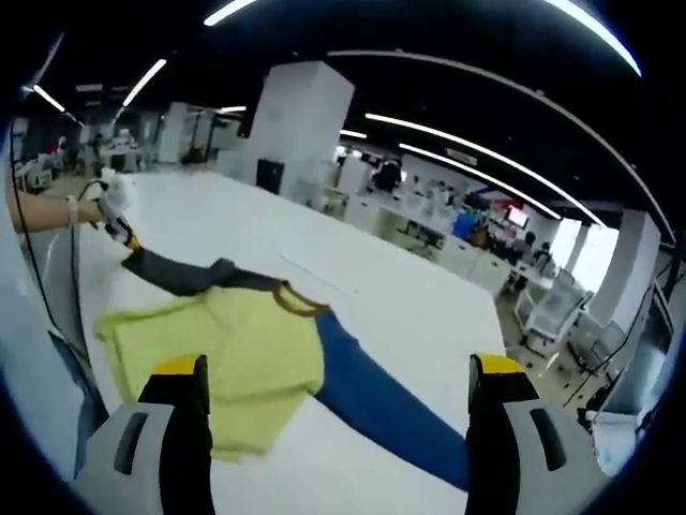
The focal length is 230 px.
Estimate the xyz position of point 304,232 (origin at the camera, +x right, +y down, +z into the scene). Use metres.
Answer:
(-0.138, -0.104, 0.923)

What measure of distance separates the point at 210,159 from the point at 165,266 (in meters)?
7.978

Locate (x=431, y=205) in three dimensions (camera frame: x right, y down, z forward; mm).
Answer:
(1018, -572, 2309)

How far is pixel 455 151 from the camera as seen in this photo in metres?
5.301

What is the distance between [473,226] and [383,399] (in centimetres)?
233.7

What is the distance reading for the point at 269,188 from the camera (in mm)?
2804

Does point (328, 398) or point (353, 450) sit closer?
point (353, 450)

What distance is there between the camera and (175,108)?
14.279 ft

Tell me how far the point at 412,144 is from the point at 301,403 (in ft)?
25.182

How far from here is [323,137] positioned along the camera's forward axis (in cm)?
310.9

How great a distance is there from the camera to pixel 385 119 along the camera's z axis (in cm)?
458.9

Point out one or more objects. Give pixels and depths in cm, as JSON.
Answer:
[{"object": "blue sleeve", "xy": [375, 397], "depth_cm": 30.9}]

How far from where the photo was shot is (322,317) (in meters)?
0.461

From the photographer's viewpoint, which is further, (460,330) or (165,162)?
(165,162)

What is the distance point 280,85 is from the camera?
2562 millimetres

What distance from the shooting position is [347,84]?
111.84 inches

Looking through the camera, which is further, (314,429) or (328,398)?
(328,398)

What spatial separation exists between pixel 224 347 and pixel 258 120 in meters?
3.579
